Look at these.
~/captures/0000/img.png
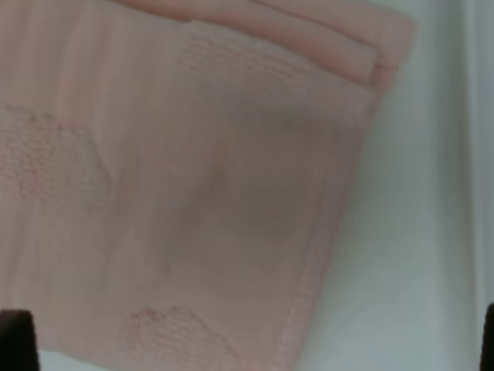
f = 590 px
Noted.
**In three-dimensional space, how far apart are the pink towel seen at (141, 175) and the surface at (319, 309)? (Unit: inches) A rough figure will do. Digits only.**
3

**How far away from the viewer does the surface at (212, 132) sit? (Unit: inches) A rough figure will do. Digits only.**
6

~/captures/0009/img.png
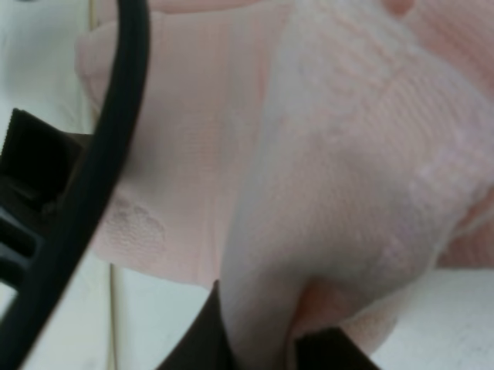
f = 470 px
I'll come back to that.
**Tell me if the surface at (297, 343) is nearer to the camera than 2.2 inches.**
nope

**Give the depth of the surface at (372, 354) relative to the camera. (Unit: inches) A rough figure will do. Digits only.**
7

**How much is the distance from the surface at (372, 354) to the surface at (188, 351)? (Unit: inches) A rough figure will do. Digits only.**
5

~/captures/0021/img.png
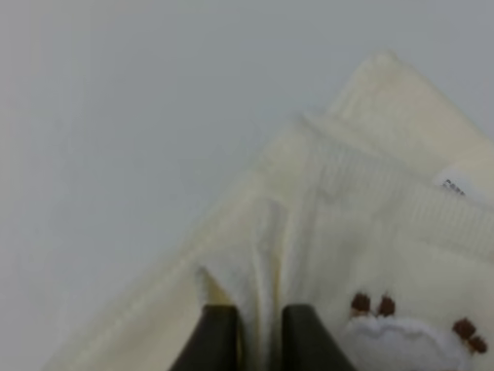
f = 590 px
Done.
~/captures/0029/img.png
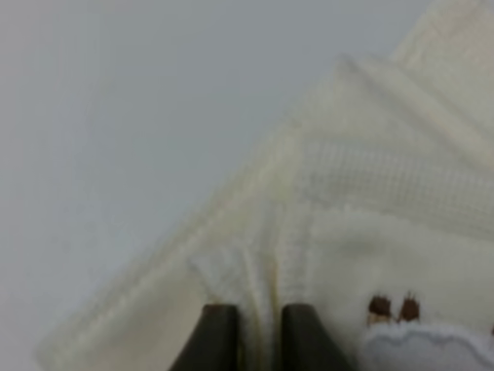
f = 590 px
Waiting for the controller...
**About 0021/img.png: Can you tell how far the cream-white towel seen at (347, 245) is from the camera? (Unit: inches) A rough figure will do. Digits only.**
7

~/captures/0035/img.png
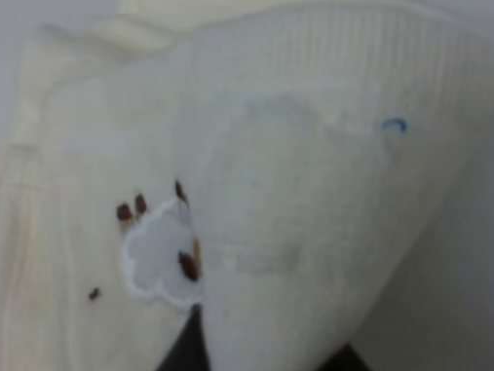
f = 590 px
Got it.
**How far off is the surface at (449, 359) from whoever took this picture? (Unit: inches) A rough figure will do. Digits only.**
6

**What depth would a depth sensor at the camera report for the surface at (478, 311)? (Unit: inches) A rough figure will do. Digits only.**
6

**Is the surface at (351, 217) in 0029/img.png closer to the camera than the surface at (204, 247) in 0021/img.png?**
yep

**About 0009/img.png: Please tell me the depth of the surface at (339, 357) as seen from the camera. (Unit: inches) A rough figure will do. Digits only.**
3

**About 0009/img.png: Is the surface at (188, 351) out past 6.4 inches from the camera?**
nope

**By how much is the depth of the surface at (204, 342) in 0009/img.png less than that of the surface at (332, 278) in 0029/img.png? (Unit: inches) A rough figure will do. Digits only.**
2

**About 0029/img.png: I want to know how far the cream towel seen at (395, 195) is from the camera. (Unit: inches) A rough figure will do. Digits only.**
5

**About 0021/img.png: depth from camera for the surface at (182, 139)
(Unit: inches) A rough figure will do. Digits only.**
7

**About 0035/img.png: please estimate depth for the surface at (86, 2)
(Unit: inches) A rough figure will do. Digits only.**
7

